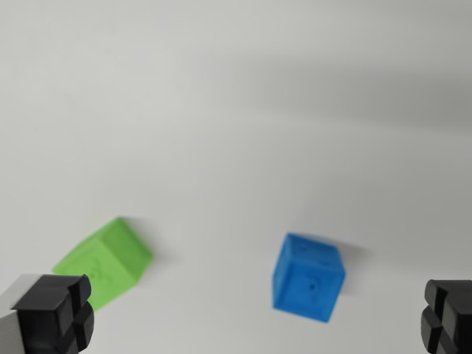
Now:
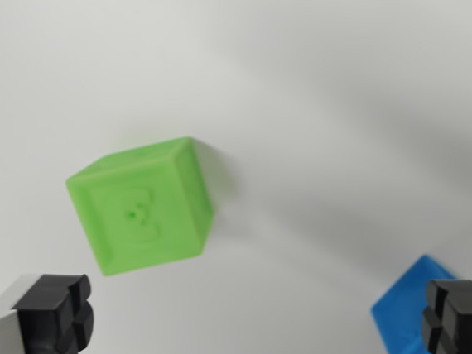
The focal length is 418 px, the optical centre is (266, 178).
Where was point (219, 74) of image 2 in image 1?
[119, 176]
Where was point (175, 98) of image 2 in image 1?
[101, 198]
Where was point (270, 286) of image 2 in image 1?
[206, 286]
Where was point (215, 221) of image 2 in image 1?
[156, 259]
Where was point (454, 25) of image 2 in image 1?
[234, 99]
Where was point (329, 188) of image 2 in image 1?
[211, 215]
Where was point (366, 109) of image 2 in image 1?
[209, 163]
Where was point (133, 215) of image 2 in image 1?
[93, 275]
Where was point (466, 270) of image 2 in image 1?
[319, 232]
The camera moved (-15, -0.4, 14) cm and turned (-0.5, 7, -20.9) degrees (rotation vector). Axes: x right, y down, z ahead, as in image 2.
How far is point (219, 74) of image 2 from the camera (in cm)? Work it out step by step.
In image 1: (119, 176)
Lens distortion: small
Without the rotation = (119, 176) rotated by (0.5, -7, 20.9) degrees = (72, 108)
Disparity in x = 72 - 219 = -147 px
Pixels from centre = 72 - 266 = -194 px
Depth = (focal length * move right - pixels from centre * move ahead) / disparity = (418 * (-15) - (-194) * 14) / (-147) = (-6270 - (-2716)) / (-147) = -3554 / (-147) = 24.2 cm
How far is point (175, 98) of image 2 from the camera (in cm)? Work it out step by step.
In image 1: (101, 198)
Lens distortion: small
Without the rotation = (101, 198) rotated by (0.5, -7, 20.9) degrees = (44, 122)
Disparity in x = 44 - 175 = -131 px
Pixels from centre = 44 - 266 = -222 px
Depth = (focal length * move right - pixels from centre * move ahead) / disparity = (418 * (-15) - (-222) * 14) / (-131) = (-6270 - (-3108)) / (-131) = -3162 / (-131) = 24.1 cm
